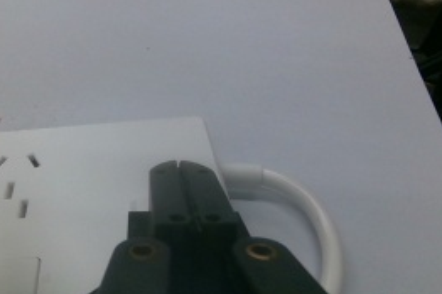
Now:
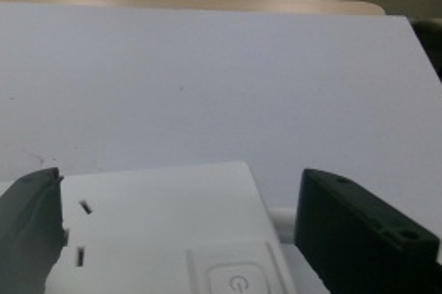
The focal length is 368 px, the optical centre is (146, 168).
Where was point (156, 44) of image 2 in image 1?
[126, 4]
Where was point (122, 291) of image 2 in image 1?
[63, 242]
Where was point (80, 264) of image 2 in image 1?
[22, 216]
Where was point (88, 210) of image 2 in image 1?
[36, 163]
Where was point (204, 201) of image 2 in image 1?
[155, 156]
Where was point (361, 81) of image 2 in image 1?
[330, 44]
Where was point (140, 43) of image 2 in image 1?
[110, 3]
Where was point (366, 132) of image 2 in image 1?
[330, 94]
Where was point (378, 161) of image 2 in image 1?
[339, 121]
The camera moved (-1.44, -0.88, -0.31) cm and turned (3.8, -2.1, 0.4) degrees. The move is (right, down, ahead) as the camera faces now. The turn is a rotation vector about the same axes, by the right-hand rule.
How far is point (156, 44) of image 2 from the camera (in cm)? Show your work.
Match in image 1: (126, 4)
Lens distortion: small
Corrected for the turn = (126, 4) rotated by (-3.8, 2.1, -0.4) degrees = (139, 33)
Shift in x = 139 - 156 = -17 px
Pixels from centre = 139 - 146 = -7 px
Depth = (focal length * move right - pixels from centre * move ahead) / shift = (368 * (-1.44) - (-7) * (-0.31)) / (-17) = (-529.92 - 2.17) / (-17) = -532.09 / (-17) = 31.3 cm
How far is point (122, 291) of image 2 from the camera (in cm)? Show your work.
Match in image 1: (63, 242)
Lens distortion: small
Corrected for the turn = (63, 242) rotated by (-3.8, 2.1, -0.4) degrees = (76, 268)
Shift in x = 76 - 122 = -46 px
Pixels from centre = 76 - 146 = -70 px
Depth = (focal length * move right - pixels from centre * move ahead) / shift = (368 * (-1.44) - (-70) * (-0.31)) / (-46) = (-529.92 - 21.7) / (-46) = -551.62 / (-46) = 12.0 cm
